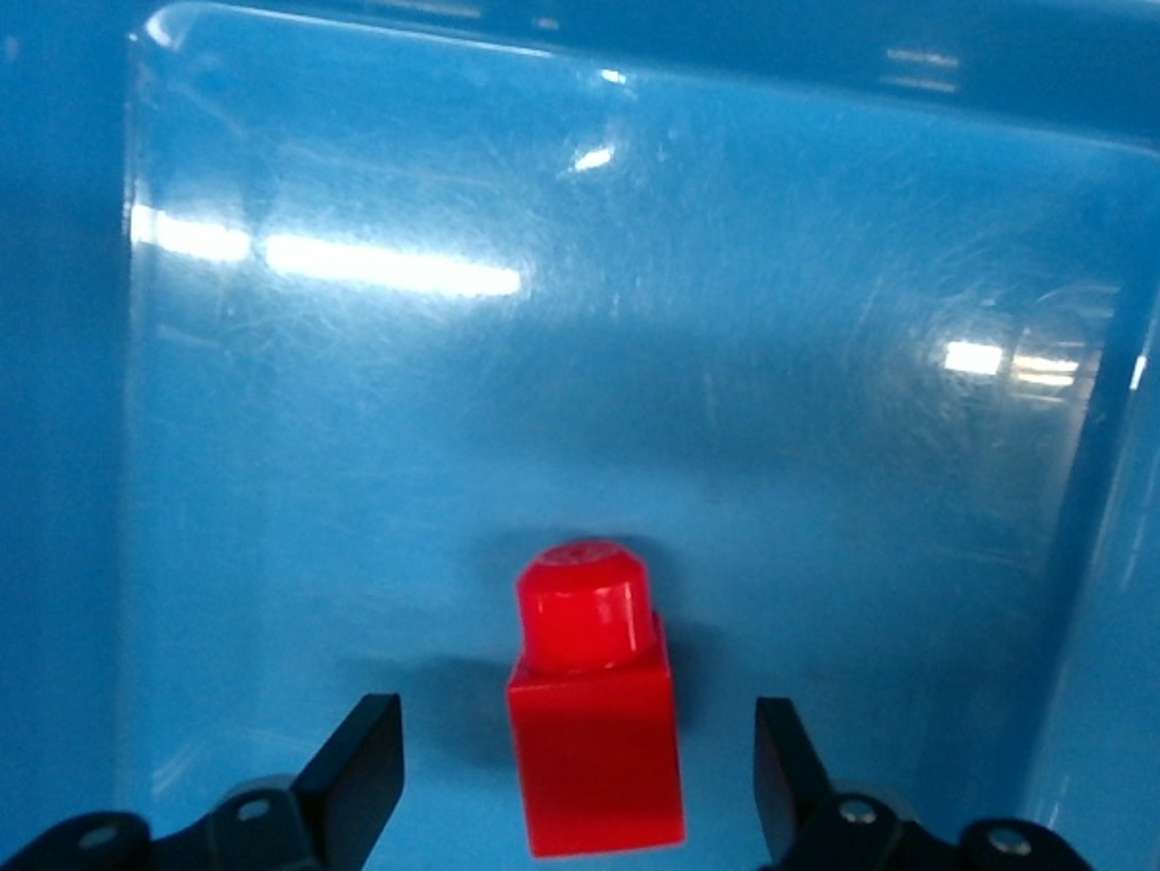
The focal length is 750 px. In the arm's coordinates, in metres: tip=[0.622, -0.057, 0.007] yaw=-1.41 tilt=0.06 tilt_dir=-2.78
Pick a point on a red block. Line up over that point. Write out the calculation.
Red block: pixel (593, 734)
Going straight down, the gripper lands at: (576, 754)
Gap right in the picture ≈ 0.005 m
Gap up in the picture ≈ 0.015 m
Picture right, in the arm's axes = (cos(yaw), sin(yaw)) = (cos(-1.41), sin(-1.41)) = (0.160, -0.987)
Picture up, in the arm's axes = (-sin(yaw), cos(yaw)) = (0.987, 0.160)
Move = gap right * picture right + gap up * picture up = 0.005 * (0.160, -0.987) + 0.015 * (0.987, 0.160) = (0.016, -0.003) m
Goal = tip + move = (0.622, -0.057) + (0.016, -0.003) = (0.638, -0.060) m
Length of the move = sqrt(0.016^2 + (-0.003)^2) = 0.016 m
Already lined up (within 0.02 m)? 0.016 < 0.02, so yes
